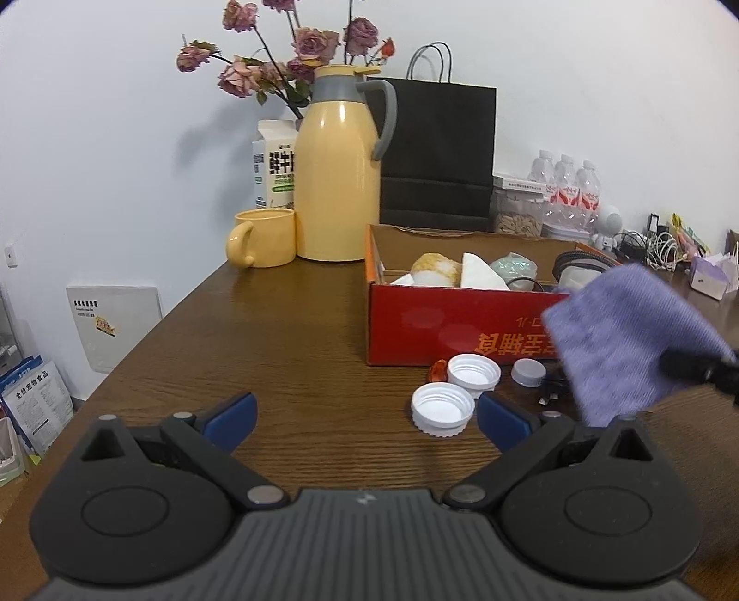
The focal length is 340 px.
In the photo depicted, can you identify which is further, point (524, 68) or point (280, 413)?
point (524, 68)

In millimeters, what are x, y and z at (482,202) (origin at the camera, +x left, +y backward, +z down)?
(-222, -619, -205)

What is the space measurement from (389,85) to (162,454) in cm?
50.6

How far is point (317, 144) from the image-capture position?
1.501ft

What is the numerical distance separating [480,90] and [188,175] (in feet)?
2.210

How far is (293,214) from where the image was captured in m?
0.505

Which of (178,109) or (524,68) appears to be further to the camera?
(178,109)

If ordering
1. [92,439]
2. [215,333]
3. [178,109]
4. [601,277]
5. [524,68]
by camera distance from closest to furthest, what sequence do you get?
1. [92,439]
2. [601,277]
3. [215,333]
4. [524,68]
5. [178,109]

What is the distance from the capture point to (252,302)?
0.387 m

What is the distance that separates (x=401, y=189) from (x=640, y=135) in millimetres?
709

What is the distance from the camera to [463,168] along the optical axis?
23.48 inches

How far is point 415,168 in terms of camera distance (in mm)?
607

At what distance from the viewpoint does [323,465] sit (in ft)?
0.608

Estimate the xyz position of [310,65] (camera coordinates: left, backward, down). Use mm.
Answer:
(90, -442, -383)

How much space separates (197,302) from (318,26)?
645 mm

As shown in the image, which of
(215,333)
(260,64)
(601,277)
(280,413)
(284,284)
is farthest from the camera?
(260,64)

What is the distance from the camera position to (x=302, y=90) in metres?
0.541

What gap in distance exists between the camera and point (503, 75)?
599mm

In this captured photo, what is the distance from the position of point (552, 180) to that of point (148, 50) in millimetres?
1064

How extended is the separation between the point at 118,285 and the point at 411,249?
87.6cm

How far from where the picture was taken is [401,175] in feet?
2.017

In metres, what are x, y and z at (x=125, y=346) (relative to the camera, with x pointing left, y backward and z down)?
(0.770, -0.898, 0.119)

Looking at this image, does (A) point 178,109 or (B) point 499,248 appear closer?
(B) point 499,248
